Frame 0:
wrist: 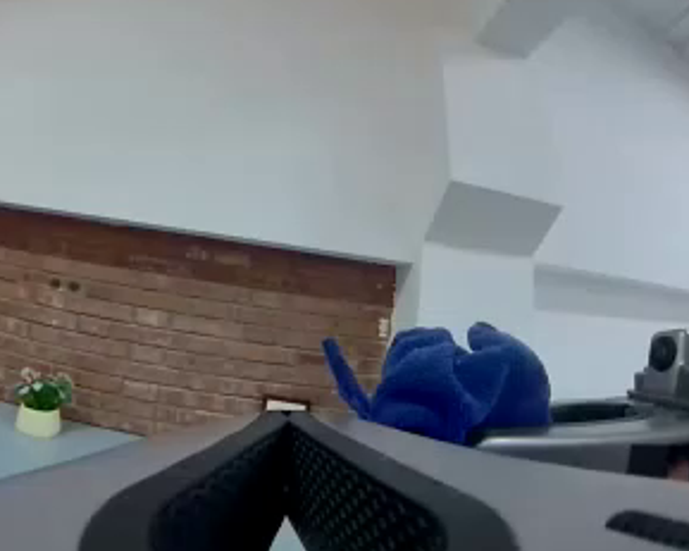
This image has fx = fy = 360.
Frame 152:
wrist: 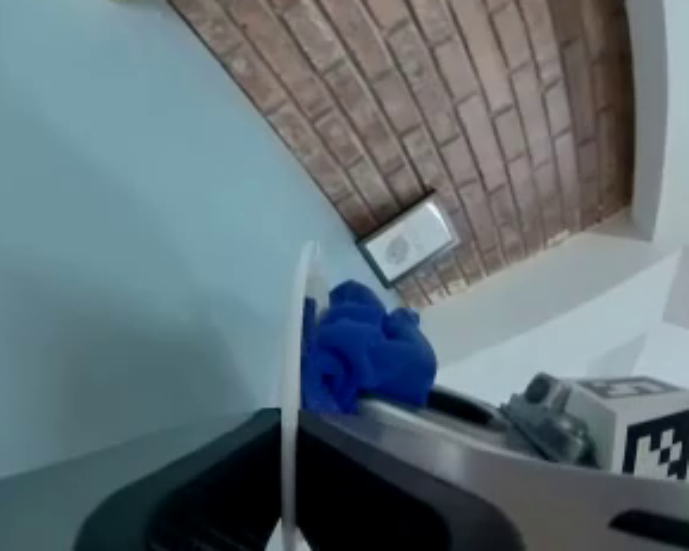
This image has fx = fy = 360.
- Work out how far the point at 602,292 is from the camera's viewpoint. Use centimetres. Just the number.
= 82.8
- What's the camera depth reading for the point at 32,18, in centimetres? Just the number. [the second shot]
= 16.0
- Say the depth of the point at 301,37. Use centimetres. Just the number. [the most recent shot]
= 47.9
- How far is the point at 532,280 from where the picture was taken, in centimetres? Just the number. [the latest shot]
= 94.4
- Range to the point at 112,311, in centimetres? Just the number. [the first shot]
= 100.3
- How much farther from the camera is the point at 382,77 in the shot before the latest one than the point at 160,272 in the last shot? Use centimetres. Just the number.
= 92.8
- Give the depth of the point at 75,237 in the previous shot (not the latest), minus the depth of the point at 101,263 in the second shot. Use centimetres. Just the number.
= 80.6
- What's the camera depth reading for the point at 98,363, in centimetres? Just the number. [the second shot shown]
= 15.1
